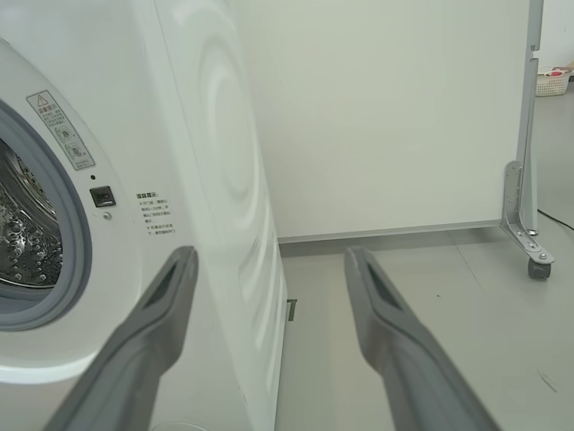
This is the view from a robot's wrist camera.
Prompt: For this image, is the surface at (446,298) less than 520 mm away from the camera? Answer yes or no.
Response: No

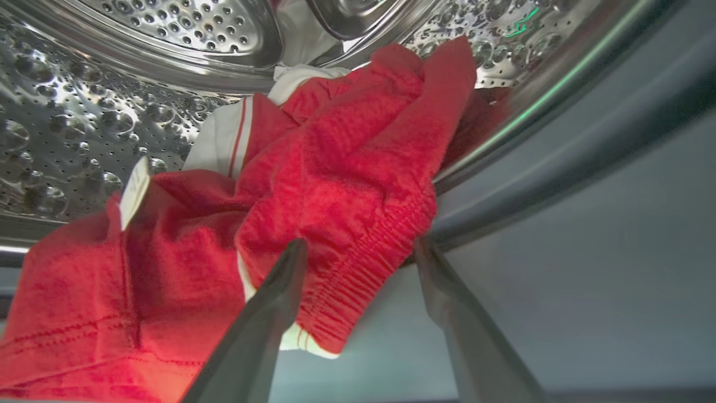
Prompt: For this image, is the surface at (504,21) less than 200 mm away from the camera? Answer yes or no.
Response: No

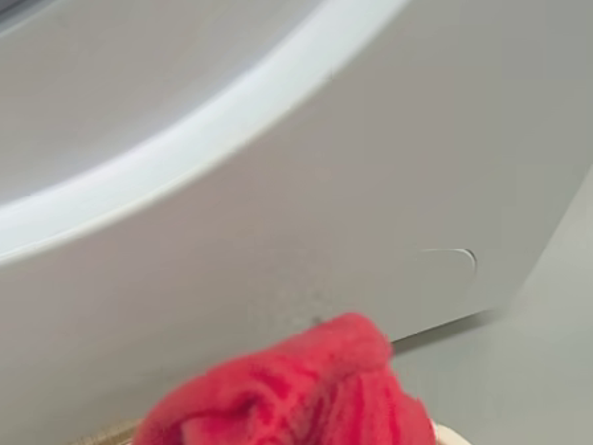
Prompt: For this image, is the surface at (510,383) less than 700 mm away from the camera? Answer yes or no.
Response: Yes

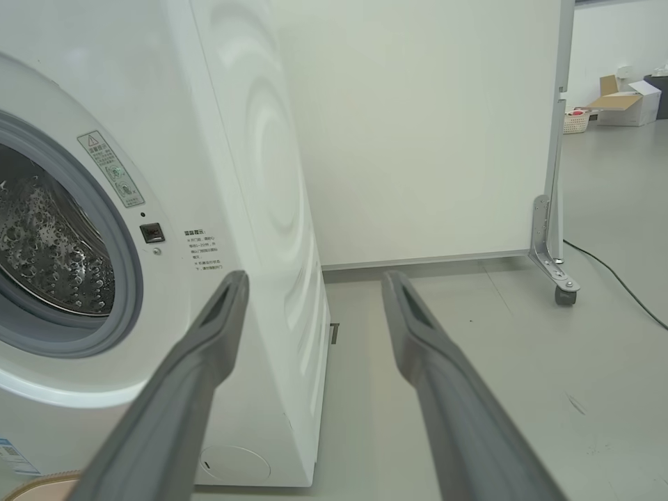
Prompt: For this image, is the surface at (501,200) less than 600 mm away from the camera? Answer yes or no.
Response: No

